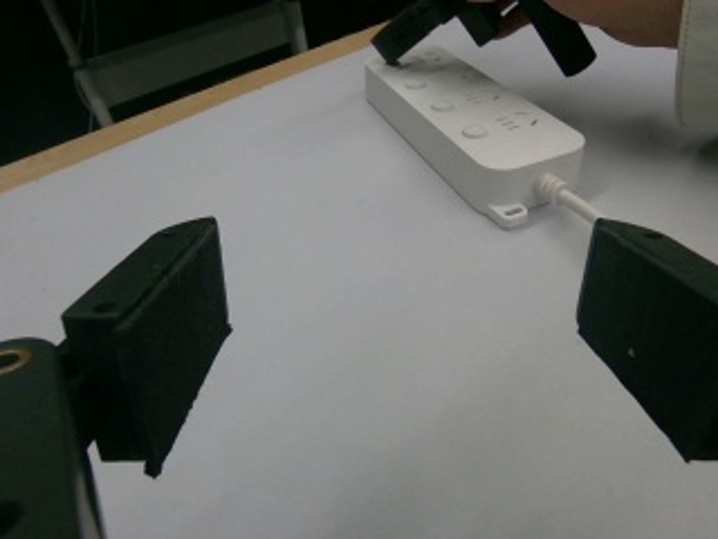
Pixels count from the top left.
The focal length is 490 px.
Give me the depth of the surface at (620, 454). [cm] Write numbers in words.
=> seventeen centimetres
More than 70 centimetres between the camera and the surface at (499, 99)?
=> no
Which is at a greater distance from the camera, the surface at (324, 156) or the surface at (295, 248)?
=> the surface at (324, 156)
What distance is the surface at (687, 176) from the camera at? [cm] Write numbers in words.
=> twenty-nine centimetres
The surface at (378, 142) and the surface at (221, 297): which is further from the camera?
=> the surface at (378, 142)
